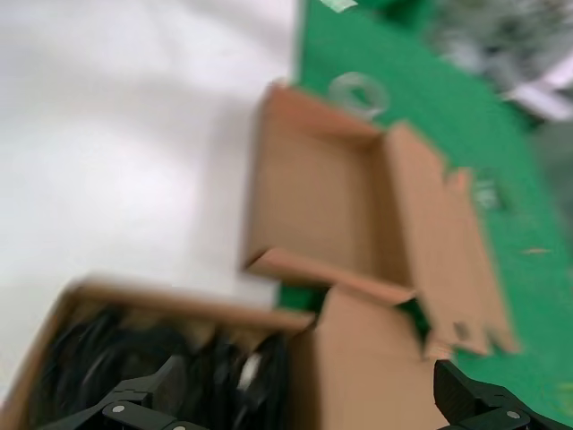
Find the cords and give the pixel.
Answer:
[115, 359]

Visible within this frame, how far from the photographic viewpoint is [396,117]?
63.4 centimetres

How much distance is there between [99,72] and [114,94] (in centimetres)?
3.4

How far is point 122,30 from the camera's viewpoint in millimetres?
442

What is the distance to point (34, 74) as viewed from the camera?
357 millimetres

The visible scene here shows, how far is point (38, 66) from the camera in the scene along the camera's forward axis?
36.3 centimetres

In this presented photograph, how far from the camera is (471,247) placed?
0.541m

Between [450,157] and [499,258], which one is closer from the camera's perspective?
[499,258]

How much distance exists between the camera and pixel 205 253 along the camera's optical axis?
1.117 feet

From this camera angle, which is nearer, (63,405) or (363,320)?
(63,405)

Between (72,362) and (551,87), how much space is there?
12.634 feet

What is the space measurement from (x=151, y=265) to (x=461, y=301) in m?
0.375

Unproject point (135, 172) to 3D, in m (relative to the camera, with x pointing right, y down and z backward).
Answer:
(-0.154, -0.045, -0.352)

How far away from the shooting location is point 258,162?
37.9cm

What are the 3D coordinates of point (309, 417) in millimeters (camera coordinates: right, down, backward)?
(16, 154, -267)

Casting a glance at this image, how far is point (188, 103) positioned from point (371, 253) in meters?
0.293

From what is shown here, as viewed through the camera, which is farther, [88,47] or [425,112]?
[425,112]

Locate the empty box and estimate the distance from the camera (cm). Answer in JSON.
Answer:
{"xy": [310, 193], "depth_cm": 44.3}

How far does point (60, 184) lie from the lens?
0.313 meters
